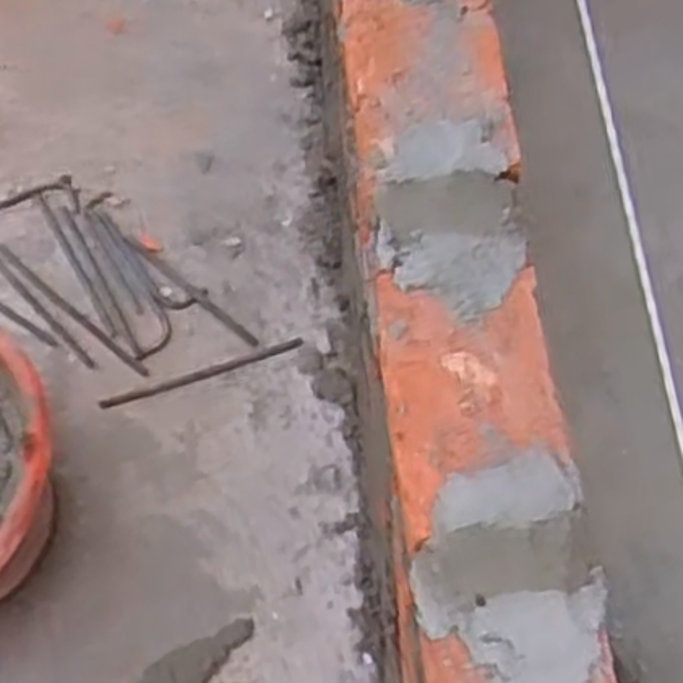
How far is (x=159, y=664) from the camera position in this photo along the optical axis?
34.20 inches

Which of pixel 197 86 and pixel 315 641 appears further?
pixel 197 86

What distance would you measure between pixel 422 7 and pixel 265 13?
391mm

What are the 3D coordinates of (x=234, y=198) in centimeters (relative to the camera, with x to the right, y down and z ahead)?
(-10.1, -13.4, 106.1)

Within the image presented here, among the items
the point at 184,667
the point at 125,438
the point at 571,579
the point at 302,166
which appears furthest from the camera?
the point at 302,166

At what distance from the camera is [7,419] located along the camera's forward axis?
2.739ft

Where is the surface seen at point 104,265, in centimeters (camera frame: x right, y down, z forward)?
(-22.1, -7.0, 104.4)

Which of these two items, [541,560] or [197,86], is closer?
[541,560]

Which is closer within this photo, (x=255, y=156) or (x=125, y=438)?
(x=125, y=438)

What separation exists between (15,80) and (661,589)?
792 millimetres

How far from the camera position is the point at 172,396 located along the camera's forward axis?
0.983m

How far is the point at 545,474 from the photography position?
63.3 cm

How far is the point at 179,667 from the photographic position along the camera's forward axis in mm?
867

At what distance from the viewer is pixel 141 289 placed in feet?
3.388

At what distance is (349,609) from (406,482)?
26.4 centimetres

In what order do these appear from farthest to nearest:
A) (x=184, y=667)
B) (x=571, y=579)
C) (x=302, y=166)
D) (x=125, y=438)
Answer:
(x=302, y=166)
(x=125, y=438)
(x=184, y=667)
(x=571, y=579)

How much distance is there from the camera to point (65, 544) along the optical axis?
3.025 ft

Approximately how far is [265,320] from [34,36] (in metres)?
0.403

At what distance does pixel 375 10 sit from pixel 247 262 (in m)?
0.306

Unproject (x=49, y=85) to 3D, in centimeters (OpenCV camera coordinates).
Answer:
(-29.2, -25.5, 112.9)

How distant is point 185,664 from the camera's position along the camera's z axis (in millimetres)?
868

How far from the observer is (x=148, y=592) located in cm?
89.9

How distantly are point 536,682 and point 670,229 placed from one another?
58.5 cm
